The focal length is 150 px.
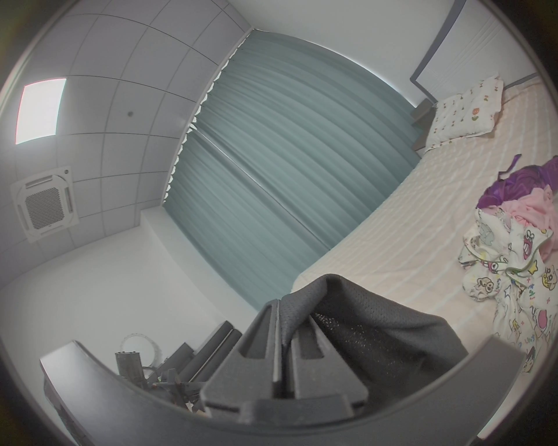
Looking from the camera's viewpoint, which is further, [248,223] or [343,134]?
[248,223]

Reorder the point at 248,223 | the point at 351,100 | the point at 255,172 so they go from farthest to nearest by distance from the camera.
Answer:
the point at 248,223 > the point at 255,172 > the point at 351,100

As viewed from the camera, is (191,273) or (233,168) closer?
(233,168)

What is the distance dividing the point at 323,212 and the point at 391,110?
4.070 feet

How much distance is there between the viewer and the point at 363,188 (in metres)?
1.299

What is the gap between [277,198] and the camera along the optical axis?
1640 mm

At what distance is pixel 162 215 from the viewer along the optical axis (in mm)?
2355

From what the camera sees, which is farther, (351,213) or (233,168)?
(233,168)

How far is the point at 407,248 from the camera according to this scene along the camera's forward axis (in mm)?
454

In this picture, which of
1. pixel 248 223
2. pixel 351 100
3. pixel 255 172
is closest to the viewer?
pixel 351 100

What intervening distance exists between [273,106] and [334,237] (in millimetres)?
1552

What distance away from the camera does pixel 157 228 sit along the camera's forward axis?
84.61 inches

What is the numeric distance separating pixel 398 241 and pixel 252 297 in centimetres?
221.9

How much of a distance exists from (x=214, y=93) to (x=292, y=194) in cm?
177.8

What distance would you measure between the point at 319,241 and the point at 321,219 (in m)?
0.243

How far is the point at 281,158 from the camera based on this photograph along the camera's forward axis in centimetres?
150.7

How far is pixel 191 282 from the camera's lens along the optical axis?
1969 mm

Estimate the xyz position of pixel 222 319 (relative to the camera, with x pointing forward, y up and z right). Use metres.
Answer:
(1.931, -1.436, -0.835)

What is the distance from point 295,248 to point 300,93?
5.556 ft

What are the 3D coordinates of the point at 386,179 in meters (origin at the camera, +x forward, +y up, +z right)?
(1.194, 0.412, 1.019)

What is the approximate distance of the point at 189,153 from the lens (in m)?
1.936

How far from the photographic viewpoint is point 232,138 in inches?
64.30

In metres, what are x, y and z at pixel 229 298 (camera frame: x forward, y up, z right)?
(2.152, -1.180, -0.766)
